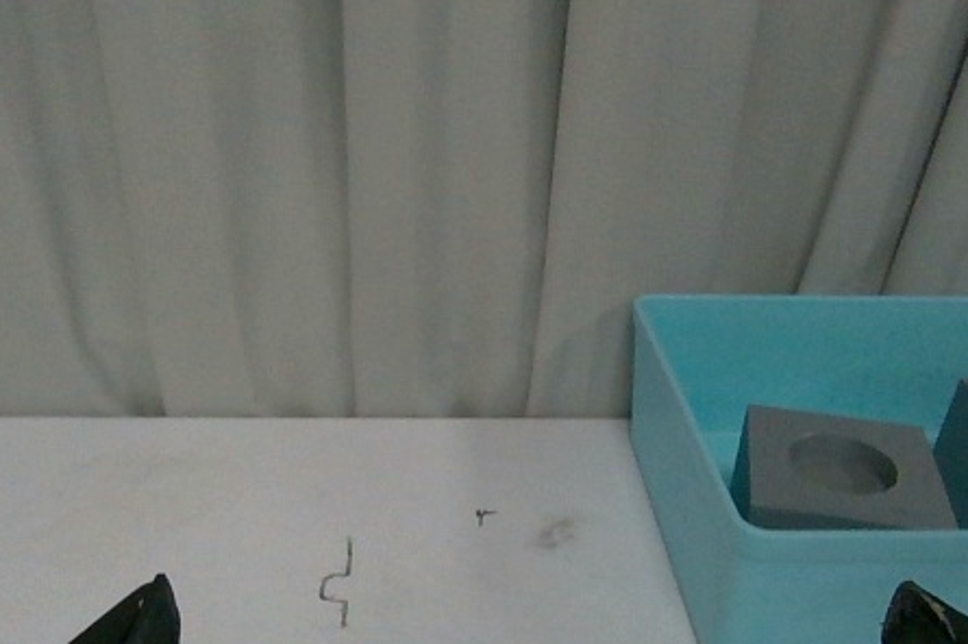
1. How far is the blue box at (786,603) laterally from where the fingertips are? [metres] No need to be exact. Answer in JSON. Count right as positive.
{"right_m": 0.14}
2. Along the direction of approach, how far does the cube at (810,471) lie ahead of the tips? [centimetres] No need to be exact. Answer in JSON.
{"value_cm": 28}
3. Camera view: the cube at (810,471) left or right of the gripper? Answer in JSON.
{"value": "right"}
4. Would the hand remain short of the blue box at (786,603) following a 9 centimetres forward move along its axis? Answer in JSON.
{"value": true}
